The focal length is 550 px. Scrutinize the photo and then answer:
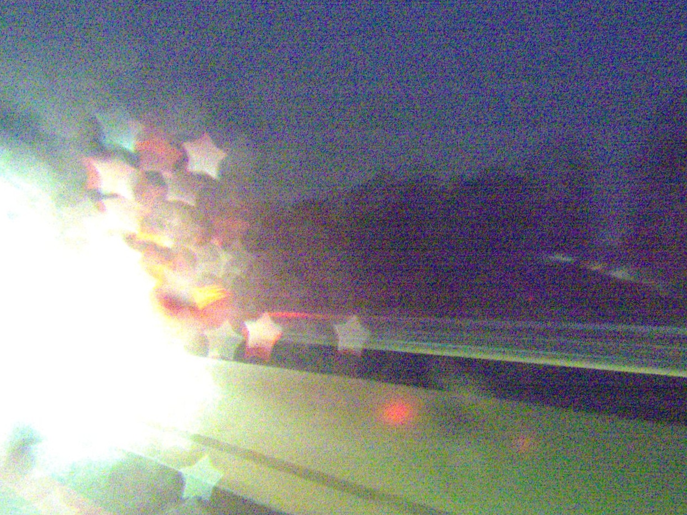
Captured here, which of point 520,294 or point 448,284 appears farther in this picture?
point 448,284

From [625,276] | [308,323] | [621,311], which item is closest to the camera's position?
[621,311]

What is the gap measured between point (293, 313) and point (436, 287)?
13834mm

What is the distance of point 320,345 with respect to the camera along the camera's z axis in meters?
6.92

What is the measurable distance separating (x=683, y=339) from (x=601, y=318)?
6.32 metres

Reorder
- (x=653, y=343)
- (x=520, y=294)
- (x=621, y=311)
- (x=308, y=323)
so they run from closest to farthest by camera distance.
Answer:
(x=653, y=343), (x=621, y=311), (x=520, y=294), (x=308, y=323)

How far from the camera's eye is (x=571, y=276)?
35.7m

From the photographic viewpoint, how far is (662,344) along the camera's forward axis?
2556 cm

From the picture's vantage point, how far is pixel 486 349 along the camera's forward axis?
509cm

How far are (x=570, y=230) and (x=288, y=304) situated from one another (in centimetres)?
2561

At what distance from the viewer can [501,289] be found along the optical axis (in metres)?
38.1

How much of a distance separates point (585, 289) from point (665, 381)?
32408 mm

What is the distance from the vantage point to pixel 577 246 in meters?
40.0

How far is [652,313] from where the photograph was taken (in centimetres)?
2920

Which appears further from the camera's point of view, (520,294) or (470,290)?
(470,290)

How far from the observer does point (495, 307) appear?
120ft

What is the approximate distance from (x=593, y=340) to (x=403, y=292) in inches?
698

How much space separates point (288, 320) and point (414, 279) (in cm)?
1098

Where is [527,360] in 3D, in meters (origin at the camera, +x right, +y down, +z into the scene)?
(1.70, 0.93, 4.95)

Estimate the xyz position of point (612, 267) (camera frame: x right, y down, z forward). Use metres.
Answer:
(17.61, 0.63, 35.08)

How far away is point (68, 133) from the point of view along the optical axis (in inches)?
58.9

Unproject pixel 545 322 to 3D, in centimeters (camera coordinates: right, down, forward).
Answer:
(1245, 388, 3303)
